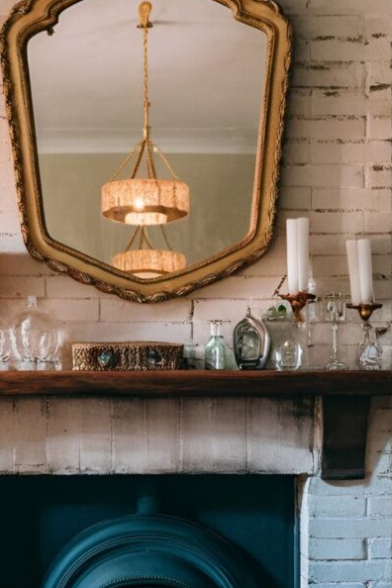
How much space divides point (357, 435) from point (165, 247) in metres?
0.81

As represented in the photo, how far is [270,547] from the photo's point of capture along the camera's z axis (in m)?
2.87

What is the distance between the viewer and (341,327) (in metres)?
2.84

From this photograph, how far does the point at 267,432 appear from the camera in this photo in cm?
276

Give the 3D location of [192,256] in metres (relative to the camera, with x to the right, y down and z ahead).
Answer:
(-0.01, -0.11, 2.85)

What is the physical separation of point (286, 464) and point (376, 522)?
0.32 metres

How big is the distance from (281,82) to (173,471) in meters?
1.22

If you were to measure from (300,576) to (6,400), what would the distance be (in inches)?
41.5

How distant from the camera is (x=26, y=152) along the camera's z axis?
2.82 m

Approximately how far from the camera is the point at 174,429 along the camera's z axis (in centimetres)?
275

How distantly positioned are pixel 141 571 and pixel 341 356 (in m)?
0.89

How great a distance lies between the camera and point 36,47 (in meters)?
2.86

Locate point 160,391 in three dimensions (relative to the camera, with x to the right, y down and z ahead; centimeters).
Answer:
(-10, 27, 255)

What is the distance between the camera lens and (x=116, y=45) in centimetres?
289

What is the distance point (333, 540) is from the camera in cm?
275

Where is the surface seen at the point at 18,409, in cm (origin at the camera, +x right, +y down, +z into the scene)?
(-53, 35, 273)

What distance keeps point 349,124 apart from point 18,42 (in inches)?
40.9

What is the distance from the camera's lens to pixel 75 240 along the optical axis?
9.29ft
